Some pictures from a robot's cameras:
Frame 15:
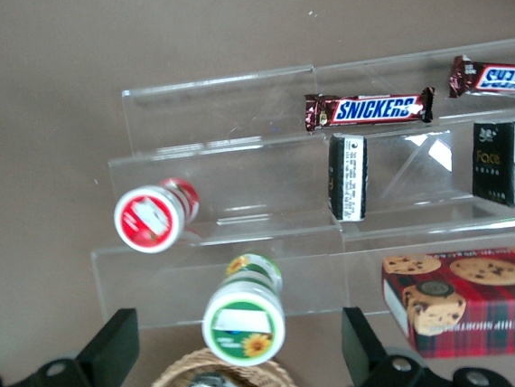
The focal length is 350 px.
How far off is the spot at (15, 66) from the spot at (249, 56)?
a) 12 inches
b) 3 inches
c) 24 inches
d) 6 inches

a

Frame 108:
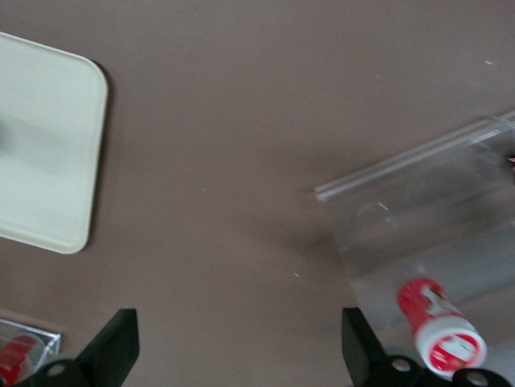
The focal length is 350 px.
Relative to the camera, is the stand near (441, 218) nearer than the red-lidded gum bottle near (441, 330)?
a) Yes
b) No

b

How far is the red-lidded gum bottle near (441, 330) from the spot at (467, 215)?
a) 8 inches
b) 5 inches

a

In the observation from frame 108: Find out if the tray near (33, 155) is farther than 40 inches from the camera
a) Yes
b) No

b

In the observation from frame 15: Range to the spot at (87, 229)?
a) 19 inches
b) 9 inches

a

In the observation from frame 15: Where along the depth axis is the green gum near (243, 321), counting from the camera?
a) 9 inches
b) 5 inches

a

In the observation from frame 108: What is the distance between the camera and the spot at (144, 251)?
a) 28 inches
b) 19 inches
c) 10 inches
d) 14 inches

b

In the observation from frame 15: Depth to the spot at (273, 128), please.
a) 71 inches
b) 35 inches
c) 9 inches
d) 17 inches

d

